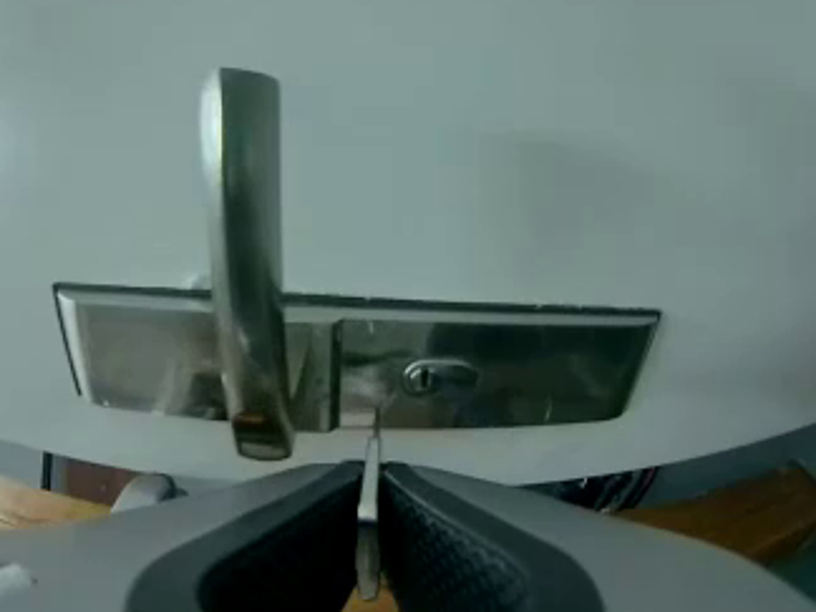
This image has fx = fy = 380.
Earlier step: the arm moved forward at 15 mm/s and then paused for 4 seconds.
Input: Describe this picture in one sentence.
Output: A gripper holds a thin metal piece that looks like a key in front of a pale door with a shiny metal lever and a keyhole.
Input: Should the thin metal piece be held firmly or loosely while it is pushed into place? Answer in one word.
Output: Firmly
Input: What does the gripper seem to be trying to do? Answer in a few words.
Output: Put a key in a lock
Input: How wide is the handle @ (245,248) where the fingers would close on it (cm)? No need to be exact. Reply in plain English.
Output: About 2 cm, judging by the image.
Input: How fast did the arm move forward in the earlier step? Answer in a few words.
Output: 15 mm/s
